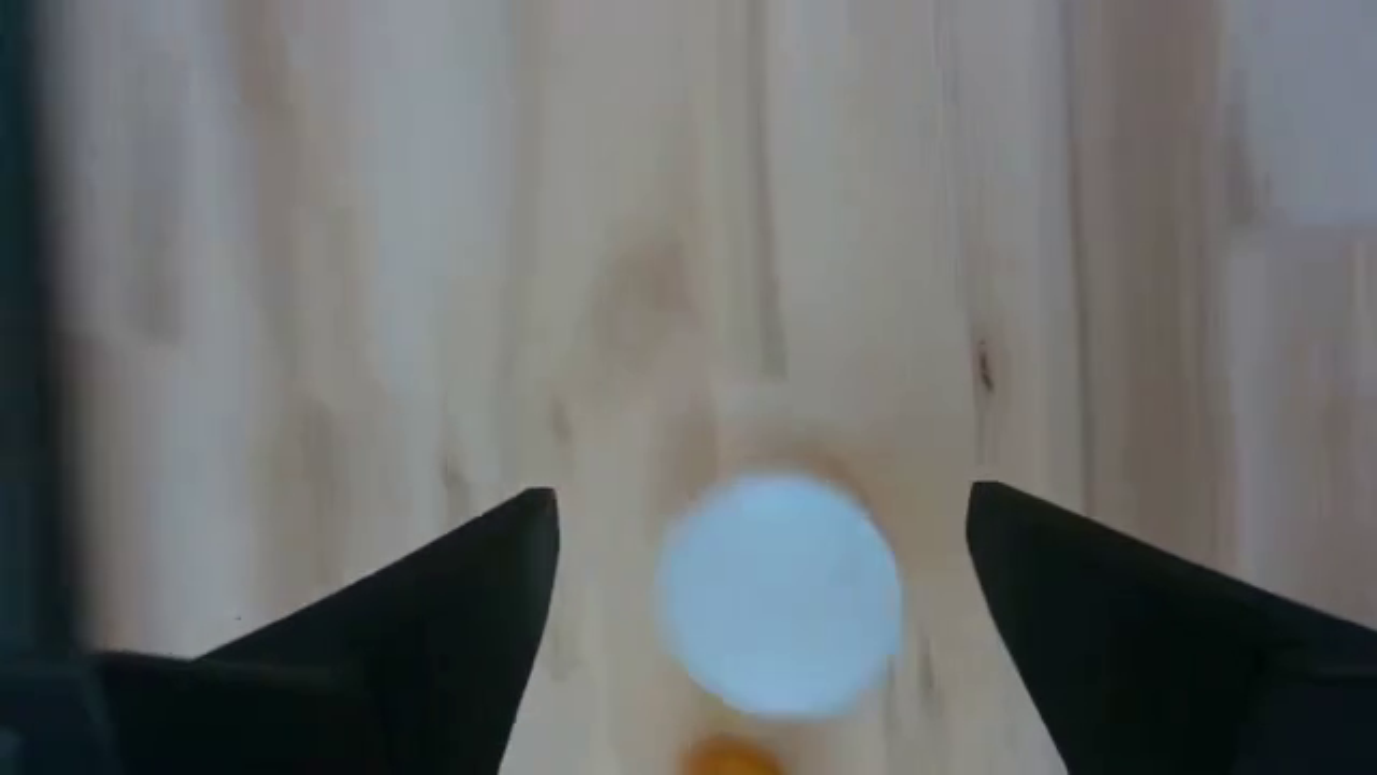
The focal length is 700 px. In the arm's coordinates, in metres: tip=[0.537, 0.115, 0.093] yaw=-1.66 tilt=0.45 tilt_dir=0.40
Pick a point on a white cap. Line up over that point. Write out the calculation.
White cap: at (782, 593)
Spot straight below the gripper: (802, 475)
Error right in the picture ≈ -0.006 m
Error up in the picture ≈ -0.034 m
Picture right, in the arm's axes = (cos(yaw), sin(yaw)) = (cos(-1.66), sin(-1.66)) = (-0.089, -0.996)
Picture up, in the arm's axes = (-sin(yaw), cos(yaw)) = (0.996, -0.089)
Move = error right × picture right + error up × picture up = -0.006 × (-0.089, -0.996) + (-0.034) × (0.996, -0.089) = (-0.033, 0.009) m
Target = tip + move = (0.537, 0.115) + (-0.033, 0.009) = (0.504, 0.124) m
Length of the move = √((-0.033)² + 0.009²) = 0.034 m
Lined up to begin with (within 0.02 m)? 0.034 ≥ 0.02, so no
